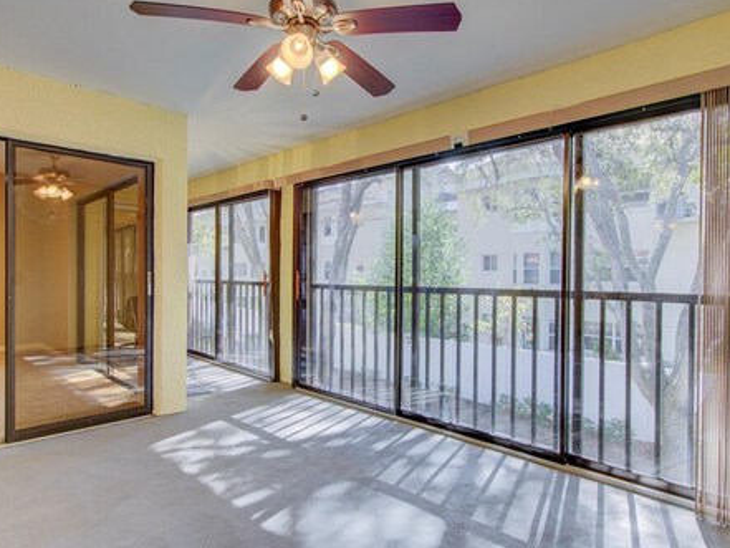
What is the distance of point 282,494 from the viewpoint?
101 inches

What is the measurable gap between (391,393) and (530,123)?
2.45m

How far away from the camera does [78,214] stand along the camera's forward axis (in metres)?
3.95

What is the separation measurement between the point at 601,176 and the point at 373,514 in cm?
237

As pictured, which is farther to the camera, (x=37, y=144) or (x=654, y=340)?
(x=37, y=144)

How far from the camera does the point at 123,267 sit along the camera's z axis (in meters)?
4.14

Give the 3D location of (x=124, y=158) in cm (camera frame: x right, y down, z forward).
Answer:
(-198, -96, 380)

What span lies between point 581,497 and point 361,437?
150 centimetres

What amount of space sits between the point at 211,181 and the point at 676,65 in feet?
17.4

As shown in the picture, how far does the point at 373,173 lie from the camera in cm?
424

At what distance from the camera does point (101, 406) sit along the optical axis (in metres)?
3.83

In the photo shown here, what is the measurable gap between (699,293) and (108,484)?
3389 mm

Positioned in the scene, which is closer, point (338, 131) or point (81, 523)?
point (81, 523)

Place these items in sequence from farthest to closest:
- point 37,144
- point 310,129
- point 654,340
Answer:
point 310,129 → point 37,144 → point 654,340

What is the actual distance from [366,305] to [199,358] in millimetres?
3075

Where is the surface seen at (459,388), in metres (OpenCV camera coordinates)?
(0.75, 0.90, 3.72)

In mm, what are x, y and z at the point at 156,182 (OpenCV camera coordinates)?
(-1771, -775, 3920)

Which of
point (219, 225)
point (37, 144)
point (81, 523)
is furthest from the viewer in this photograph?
point (219, 225)

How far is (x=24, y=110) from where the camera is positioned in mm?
3168

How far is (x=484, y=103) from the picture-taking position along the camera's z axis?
335cm

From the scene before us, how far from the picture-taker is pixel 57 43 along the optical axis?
2727 mm

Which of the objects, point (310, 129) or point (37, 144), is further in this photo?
point (310, 129)

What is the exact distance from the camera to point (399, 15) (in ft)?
6.03
